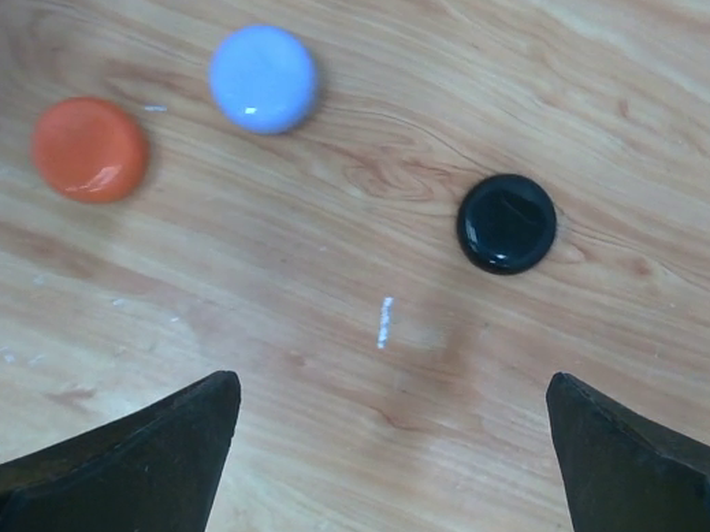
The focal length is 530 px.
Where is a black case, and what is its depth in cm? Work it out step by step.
Pixel: (506, 223)
Opposite edges: (469, 260), (541, 188)
Span in pixels = sqrt((541 - 469)^2 + (260 - 188)^2) = 102 px
Actual span: about 4.8 cm
Distance = focal length * actual span / span in pixels = 530 * 4.8 / 102 = 24.9 cm
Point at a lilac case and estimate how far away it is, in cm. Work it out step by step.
Pixel: (263, 78)
Opposite edges: (208, 80), (318, 80)
Span in pixels = 318 - 208 = 110 px
Actual span: about 5.1 cm
Distance = focal length * actual span / span in pixels = 530 * 5.1 / 110 = 24.6 cm
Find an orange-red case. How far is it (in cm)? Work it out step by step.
Pixel: (90, 148)
Opposite edges: (90, 97), (90, 201)
Span in pixels = 201 - 97 = 104 px
Actual span: about 4.8 cm
Distance = focal length * actual span / span in pixels = 530 * 4.8 / 104 = 24.5 cm
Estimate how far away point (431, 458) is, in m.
0.27
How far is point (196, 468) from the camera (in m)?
0.12
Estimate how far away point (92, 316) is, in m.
0.26
